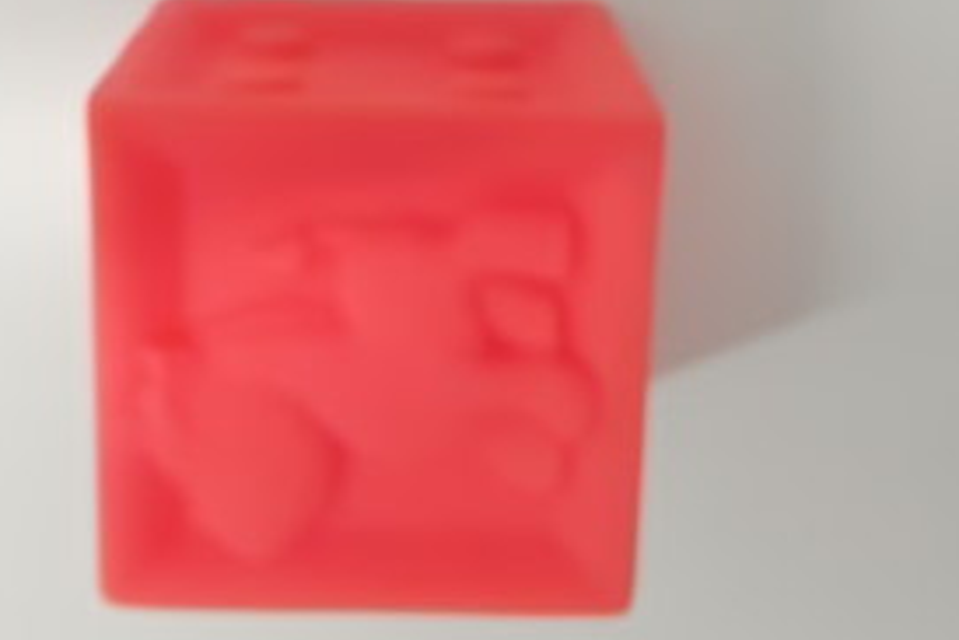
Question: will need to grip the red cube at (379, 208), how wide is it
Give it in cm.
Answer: 5.3

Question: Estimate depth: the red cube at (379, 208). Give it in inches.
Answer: 6.6

